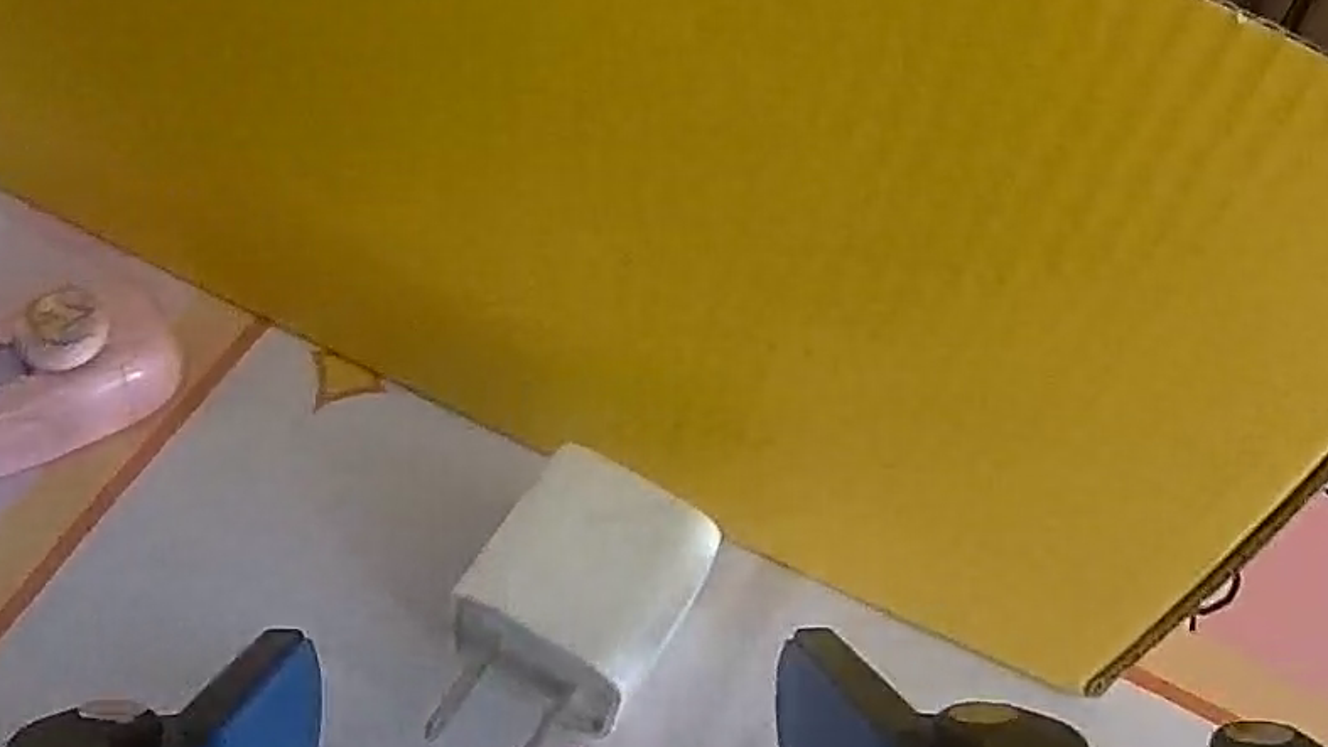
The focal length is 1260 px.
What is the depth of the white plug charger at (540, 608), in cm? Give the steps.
Real span ≈ 2.7 cm
Edge pixels: (473, 562), (644, 679)
Span in the image = √((644 − 473)² + (679 − 562)²) = 207 px
Depth = focal length × real span ÷ span in the image = 1260 × 2.7 ÷ 207 = 16.4 cm
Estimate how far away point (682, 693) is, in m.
0.181
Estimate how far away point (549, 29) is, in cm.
13.6
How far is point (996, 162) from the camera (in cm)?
12.0
